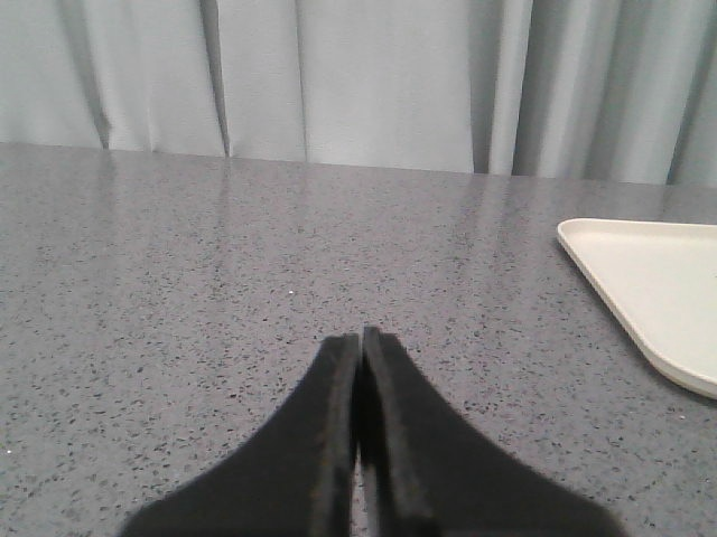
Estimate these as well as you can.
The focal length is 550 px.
distance camera the surface at (x=599, y=60)
I need it in inches. Digits only.
23.8

distance camera the surface at (x=343, y=250)
I need it in inches. Digits only.
15.7

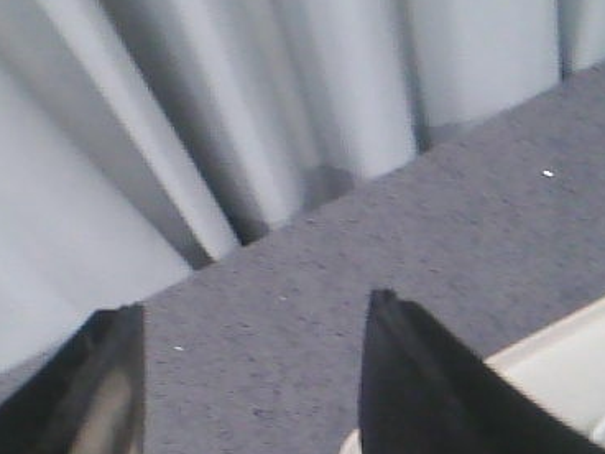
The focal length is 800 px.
distance camera the surface at (x=272, y=129)
I need it in inches. Digits only.
24.1

distance camera the surface at (x=104, y=339)
I need it in inches. Digits only.
4.0

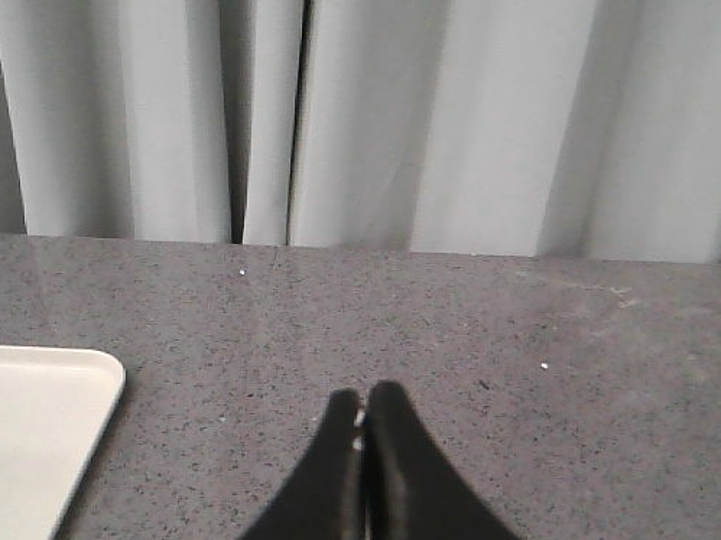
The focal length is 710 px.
distance camera the surface at (x=455, y=22)
I need it in inches. Digits only.
23.7

distance camera the surface at (x=386, y=480)
I need it in inches. Digits only.
3.4

